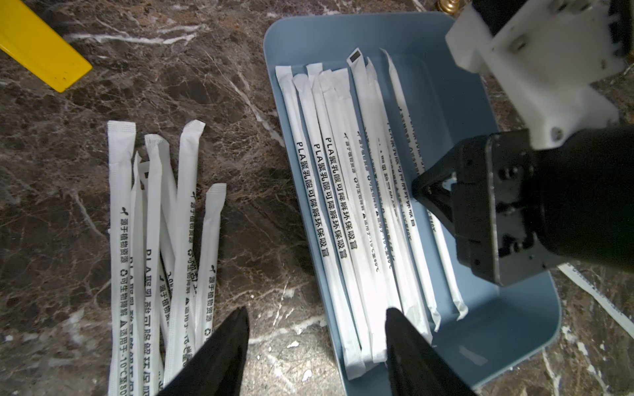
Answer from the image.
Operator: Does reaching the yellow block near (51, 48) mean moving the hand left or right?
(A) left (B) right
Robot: A
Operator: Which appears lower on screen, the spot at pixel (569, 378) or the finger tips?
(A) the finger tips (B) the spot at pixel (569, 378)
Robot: B
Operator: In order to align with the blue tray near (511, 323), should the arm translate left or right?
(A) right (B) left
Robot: A
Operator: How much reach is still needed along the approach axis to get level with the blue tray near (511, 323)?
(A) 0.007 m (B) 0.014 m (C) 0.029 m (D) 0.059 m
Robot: D
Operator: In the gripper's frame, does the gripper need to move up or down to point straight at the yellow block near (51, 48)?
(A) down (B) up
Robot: B
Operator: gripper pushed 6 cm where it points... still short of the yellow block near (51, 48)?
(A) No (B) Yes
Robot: B
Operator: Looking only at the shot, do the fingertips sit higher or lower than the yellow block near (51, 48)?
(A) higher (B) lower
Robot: B
